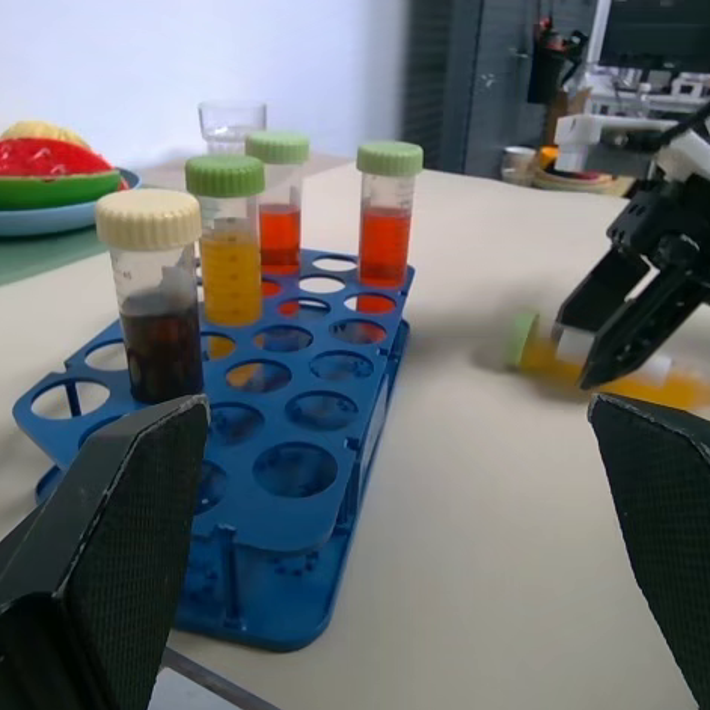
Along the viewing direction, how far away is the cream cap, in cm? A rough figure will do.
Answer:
19 cm
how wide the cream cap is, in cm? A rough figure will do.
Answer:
3 cm
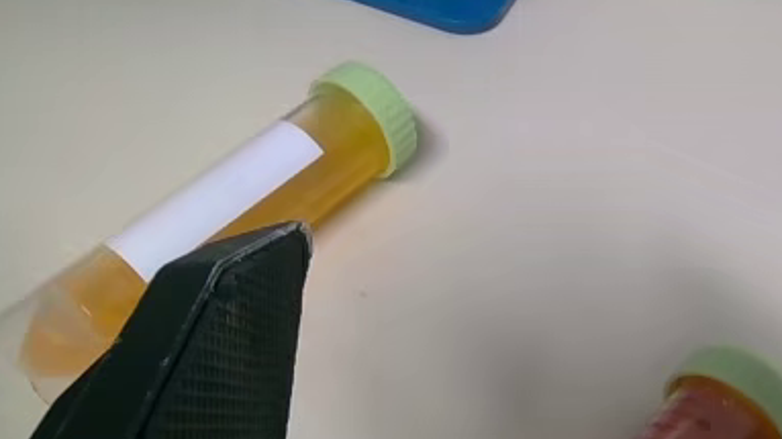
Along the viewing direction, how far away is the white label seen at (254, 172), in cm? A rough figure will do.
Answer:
21 cm
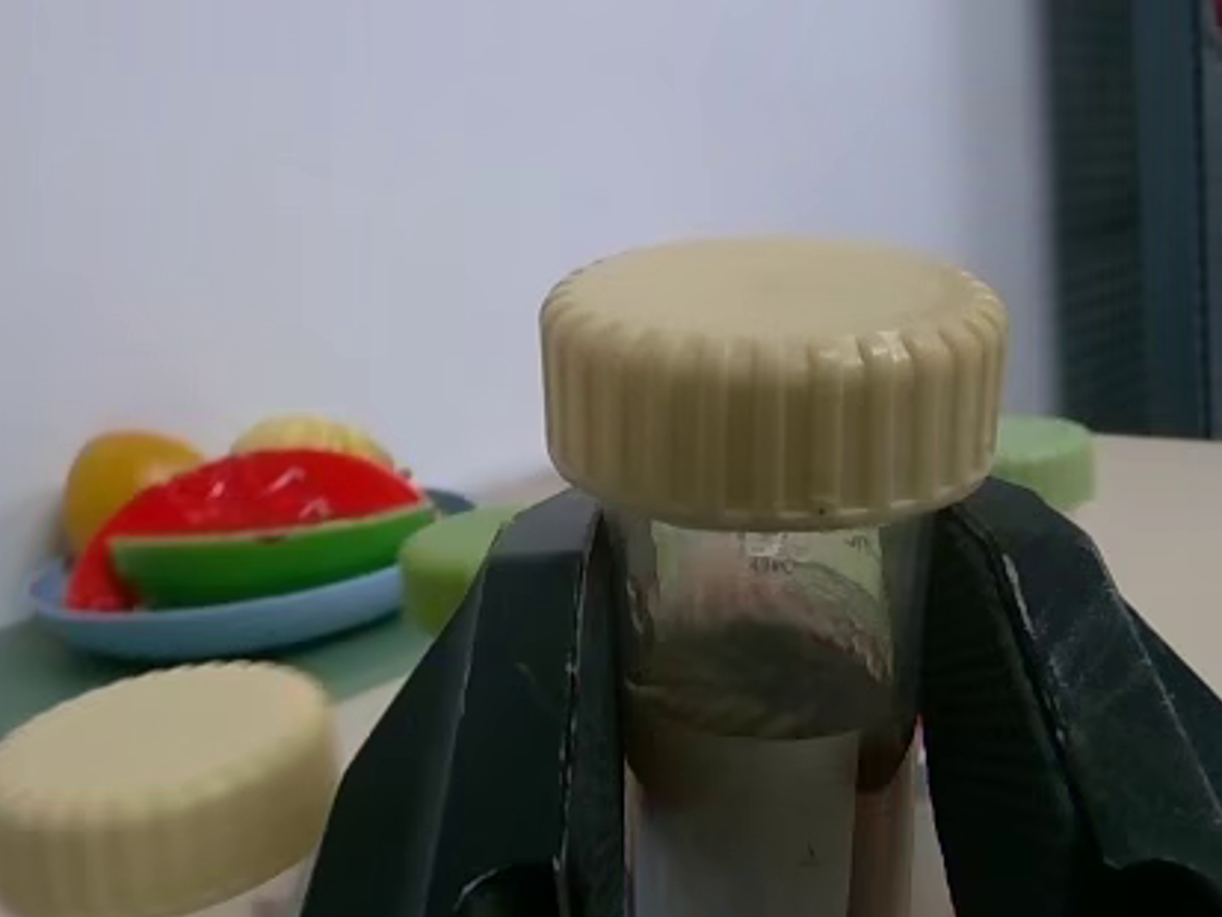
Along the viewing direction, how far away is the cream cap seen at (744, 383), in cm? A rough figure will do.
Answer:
7 cm
